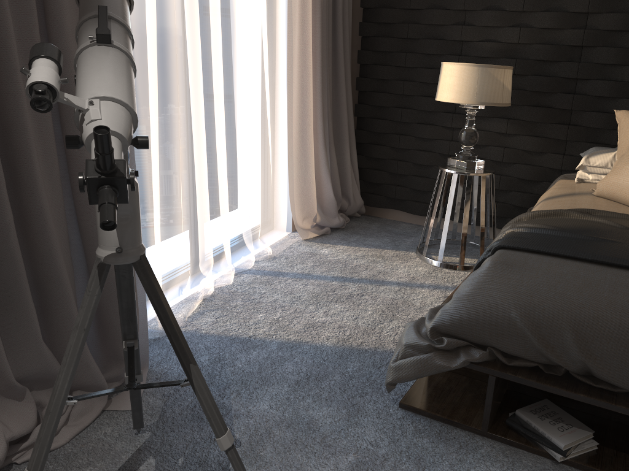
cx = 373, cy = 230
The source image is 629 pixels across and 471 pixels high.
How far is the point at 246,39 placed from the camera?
2.82 metres

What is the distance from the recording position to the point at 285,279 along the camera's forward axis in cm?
305

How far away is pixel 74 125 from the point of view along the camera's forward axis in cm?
166

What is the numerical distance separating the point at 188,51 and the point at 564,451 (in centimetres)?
214

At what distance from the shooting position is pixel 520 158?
3776 millimetres

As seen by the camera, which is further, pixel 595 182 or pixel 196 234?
pixel 595 182

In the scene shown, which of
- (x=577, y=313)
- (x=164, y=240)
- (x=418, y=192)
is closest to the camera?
(x=577, y=313)

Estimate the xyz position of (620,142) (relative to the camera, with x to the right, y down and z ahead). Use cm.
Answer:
(136, -48, 298)

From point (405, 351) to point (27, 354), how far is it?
1176 mm

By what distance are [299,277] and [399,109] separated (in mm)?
1645

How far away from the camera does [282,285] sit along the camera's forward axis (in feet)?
9.74

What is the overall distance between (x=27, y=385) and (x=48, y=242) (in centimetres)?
48

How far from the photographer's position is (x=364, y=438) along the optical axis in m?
1.80

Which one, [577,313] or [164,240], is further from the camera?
[164,240]

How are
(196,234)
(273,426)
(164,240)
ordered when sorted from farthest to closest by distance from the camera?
(196,234) → (164,240) → (273,426)

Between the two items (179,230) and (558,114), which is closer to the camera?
(179,230)

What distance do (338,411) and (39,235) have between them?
1117 millimetres

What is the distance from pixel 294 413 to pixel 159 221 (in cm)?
102

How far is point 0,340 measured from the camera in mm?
1517

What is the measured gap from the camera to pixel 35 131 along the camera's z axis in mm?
1583

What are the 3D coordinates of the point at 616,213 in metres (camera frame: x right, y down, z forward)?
(1.04, -0.07, 2.33)

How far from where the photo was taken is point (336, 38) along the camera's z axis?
3.84 metres

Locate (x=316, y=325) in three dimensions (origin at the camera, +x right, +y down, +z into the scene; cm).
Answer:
(-27, 45, 254)
